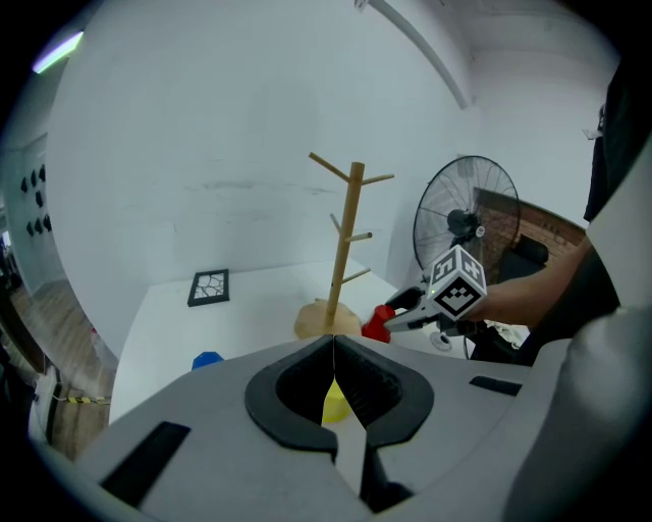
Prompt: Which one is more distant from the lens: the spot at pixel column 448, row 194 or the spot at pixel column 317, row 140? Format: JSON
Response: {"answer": "spot at pixel column 448, row 194"}

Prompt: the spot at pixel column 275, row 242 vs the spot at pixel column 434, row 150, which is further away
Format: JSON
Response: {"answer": "spot at pixel column 434, row 150"}

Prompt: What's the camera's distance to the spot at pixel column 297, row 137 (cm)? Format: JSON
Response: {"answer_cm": 40.8}

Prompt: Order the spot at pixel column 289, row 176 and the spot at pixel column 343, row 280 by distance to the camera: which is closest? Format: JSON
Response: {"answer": "spot at pixel column 343, row 280"}

